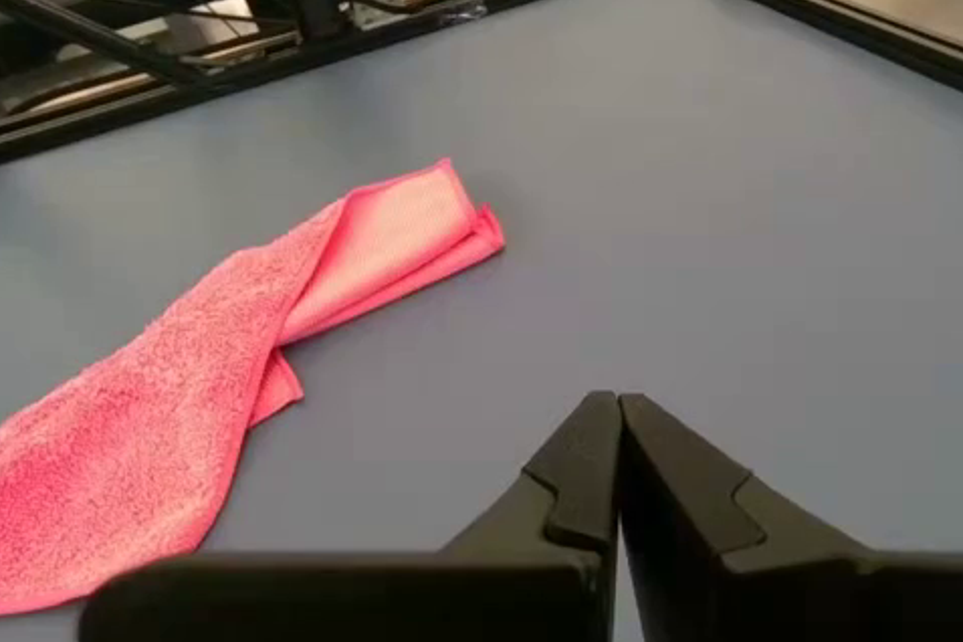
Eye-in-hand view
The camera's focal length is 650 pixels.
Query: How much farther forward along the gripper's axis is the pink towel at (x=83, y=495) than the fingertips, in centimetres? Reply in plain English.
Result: 13.8 centimetres along the approach axis.
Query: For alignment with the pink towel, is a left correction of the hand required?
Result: yes
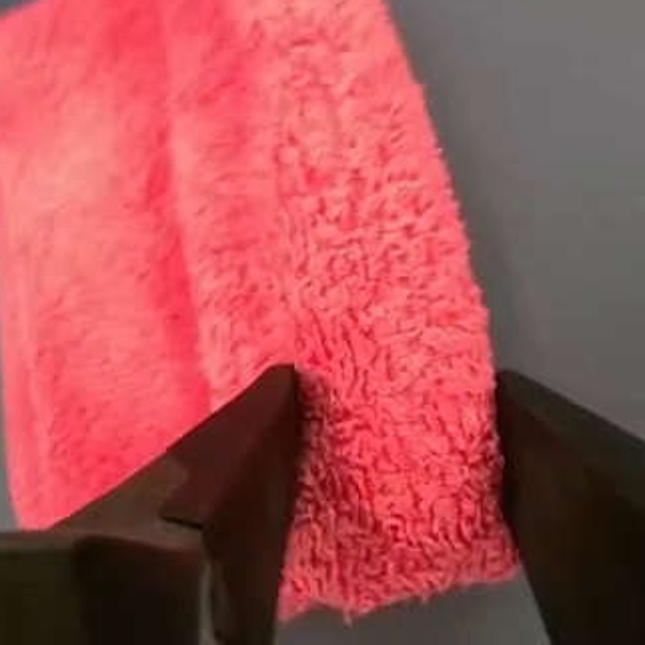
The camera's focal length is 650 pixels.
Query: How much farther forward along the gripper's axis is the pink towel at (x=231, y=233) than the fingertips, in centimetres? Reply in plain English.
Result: 1.6 centimetres along the approach axis.
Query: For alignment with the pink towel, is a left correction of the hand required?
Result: yes
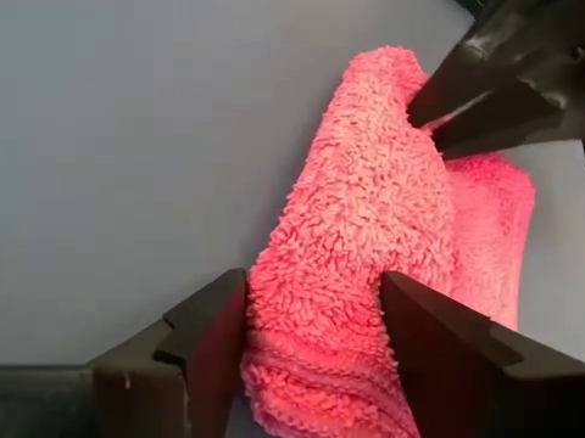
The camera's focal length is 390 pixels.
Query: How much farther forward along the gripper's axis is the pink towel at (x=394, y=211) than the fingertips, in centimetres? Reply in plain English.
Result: 1.8 centimetres along the approach axis.
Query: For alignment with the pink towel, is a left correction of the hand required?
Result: no
